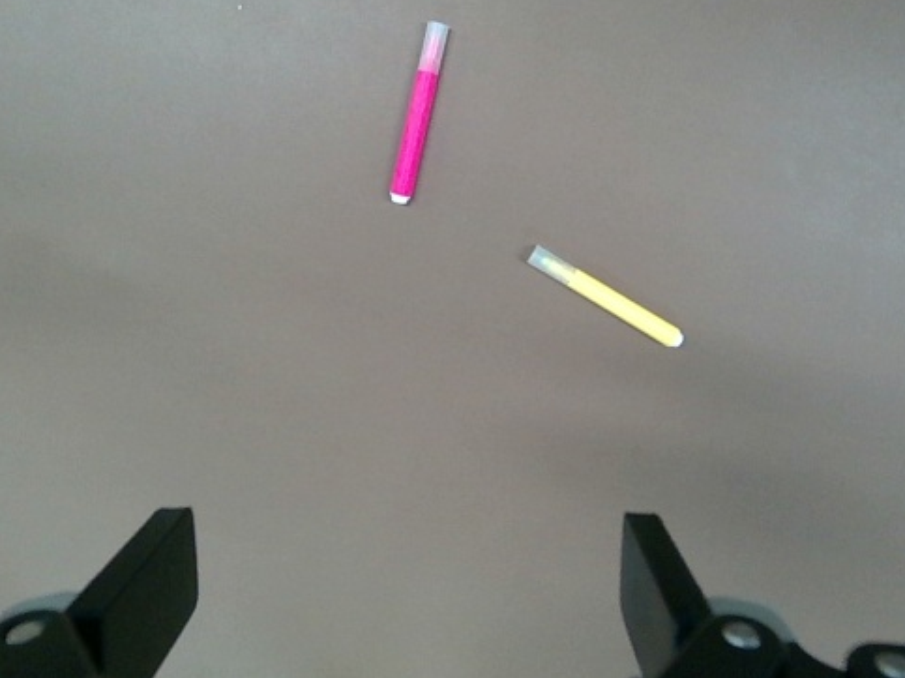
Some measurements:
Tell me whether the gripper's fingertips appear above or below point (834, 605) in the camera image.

In the camera image, the gripper's fingertips are above point (834, 605).

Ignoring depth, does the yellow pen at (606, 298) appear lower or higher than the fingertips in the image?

In the image, the yellow pen at (606, 298) appears higher than the fingertips.

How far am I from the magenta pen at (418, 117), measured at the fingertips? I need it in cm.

About 40.7 cm straight-line.

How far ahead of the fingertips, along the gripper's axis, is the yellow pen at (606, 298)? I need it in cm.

Something like 38.8 cm.

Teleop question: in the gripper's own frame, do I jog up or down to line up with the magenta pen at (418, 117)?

You'd move up.

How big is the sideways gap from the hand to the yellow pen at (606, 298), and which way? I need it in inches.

From here, 4.8 in to the right.

